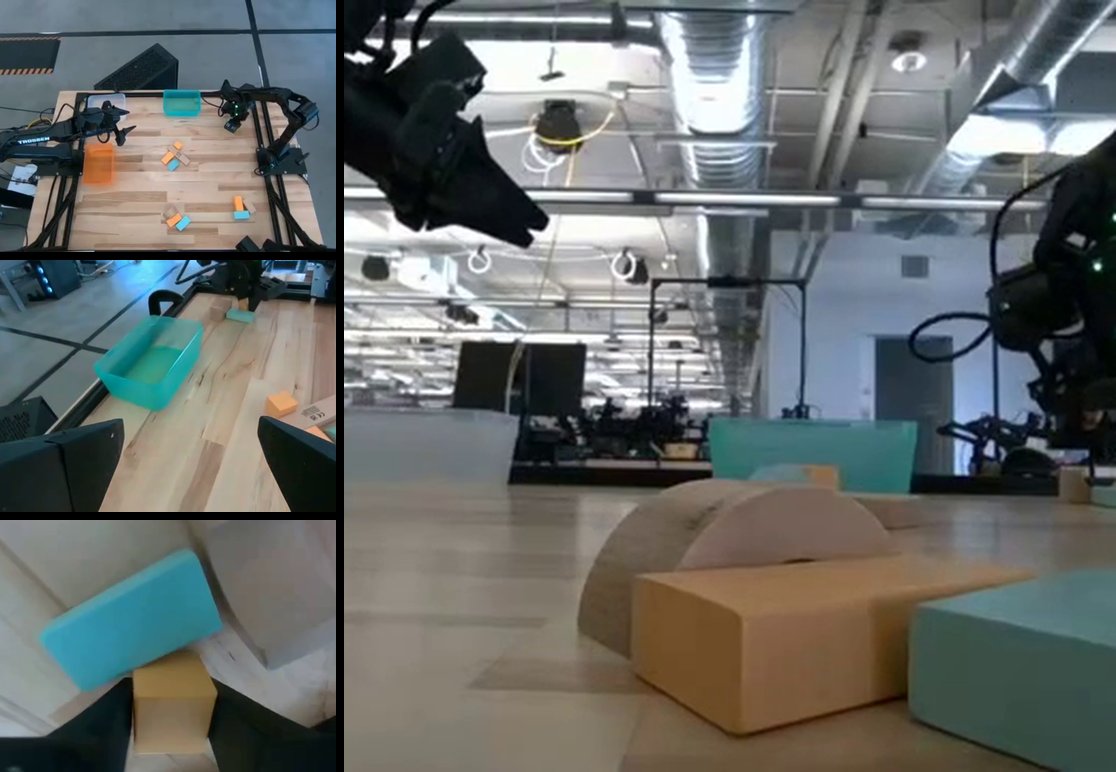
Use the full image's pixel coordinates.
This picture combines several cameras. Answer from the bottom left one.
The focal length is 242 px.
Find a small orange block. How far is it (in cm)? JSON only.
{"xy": [171, 696], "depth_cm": 8.0}
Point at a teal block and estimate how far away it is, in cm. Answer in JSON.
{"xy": [124, 623], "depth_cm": 7.6}
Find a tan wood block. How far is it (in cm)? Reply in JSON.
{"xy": [281, 593], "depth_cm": 9.1}
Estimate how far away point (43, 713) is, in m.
0.11
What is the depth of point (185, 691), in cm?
8.2
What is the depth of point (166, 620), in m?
0.08
